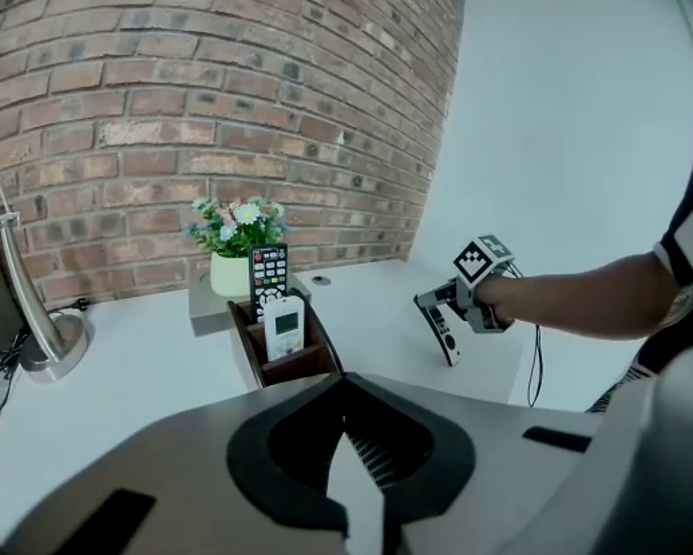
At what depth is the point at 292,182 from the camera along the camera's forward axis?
473 millimetres

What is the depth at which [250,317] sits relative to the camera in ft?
0.85

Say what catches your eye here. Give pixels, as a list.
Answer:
- black cable [534,364]

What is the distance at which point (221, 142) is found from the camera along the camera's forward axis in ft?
1.08

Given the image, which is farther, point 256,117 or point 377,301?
point 377,301

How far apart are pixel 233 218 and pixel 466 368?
54.1 centimetres

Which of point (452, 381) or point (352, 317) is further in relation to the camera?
point (352, 317)

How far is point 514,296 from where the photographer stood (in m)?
0.27

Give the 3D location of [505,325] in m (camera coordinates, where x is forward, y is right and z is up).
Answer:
(0.291, 0.271, -0.082)

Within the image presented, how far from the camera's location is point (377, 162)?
608 mm

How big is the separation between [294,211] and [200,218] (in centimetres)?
23.5

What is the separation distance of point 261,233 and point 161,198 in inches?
9.17

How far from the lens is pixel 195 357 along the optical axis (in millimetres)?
272

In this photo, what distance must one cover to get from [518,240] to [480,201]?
0.21 meters

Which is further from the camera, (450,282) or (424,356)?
(424,356)

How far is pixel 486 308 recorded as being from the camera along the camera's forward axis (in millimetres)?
310

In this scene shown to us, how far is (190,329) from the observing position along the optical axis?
0.32 metres

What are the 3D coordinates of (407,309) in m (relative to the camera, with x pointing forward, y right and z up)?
(0.551, 0.171, -0.090)
